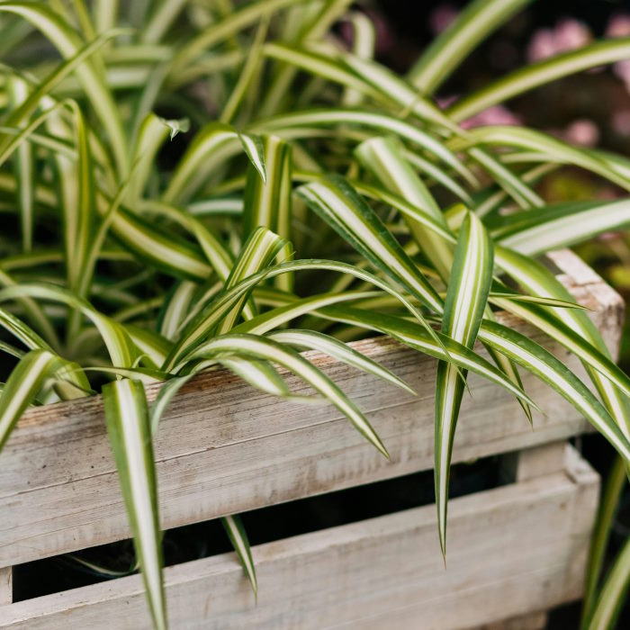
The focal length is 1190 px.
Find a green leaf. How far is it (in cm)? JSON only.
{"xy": [462, 331], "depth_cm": 56.5}
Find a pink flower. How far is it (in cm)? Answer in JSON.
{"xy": [558, 40], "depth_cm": 102.3}
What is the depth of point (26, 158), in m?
0.705
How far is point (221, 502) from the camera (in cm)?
61.1
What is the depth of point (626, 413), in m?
0.590
